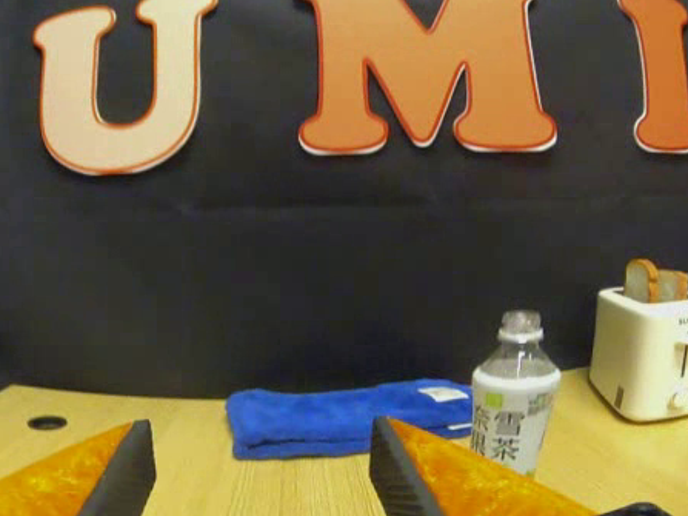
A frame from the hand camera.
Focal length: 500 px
Which is closest to the camera between pixel <236, 489> and pixel <437, 25>?
pixel <236, 489>
Pixel <236, 489> to pixel <77, 94>, how far in centimeters?
65.6 cm
Distance from camera to pixel <613, 11>: does it exceed 100 cm? True or false?
false
How far away does pixel <570, 57> sit from the point where this was shot in centimeters?
62.2 cm
Find the distance between pixel <357, 485> and the camera. I need it in centimeters.
46.5 cm
